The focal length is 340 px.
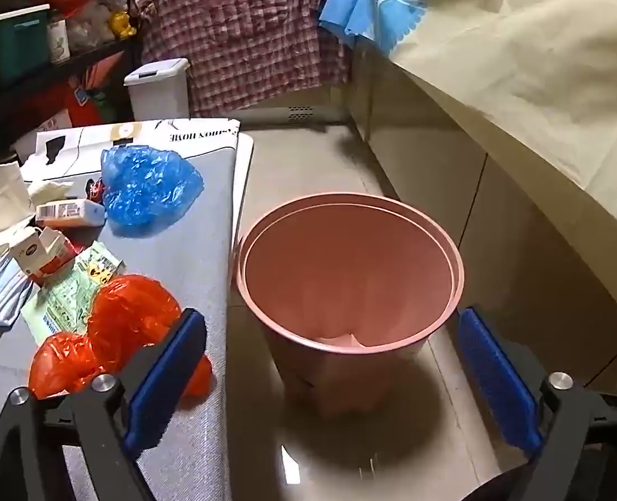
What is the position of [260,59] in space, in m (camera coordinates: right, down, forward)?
(-0.187, -0.705, 1.121)

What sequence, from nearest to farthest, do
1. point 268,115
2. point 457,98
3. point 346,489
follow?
1. point 457,98
2. point 346,489
3. point 268,115

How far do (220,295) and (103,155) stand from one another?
0.782 ft

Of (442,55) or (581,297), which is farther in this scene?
(442,55)

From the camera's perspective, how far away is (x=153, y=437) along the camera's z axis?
0.230ft

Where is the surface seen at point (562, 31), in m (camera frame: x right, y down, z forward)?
(0.192, -0.163, 0.164)

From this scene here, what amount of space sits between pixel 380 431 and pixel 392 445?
30mm

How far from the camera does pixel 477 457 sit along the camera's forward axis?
1.348 feet

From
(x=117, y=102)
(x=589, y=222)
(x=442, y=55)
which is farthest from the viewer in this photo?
(x=117, y=102)

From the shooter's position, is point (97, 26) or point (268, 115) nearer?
point (97, 26)

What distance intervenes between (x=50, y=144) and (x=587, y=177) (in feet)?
2.535

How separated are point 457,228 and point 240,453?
48.3cm

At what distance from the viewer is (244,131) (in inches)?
51.87

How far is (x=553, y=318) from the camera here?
286mm

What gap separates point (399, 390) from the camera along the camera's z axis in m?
0.517

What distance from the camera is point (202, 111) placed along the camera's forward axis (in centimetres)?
121.6

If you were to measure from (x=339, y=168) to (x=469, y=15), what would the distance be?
0.800 metres

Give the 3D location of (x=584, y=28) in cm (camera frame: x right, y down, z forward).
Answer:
(19.5, -15.4, 14.2)

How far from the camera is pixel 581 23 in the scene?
0.471 ft

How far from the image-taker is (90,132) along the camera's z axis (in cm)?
50.3

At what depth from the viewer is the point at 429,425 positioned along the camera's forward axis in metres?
0.466

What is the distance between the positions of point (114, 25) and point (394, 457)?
147.3 cm

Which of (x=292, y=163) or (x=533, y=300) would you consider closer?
(x=533, y=300)
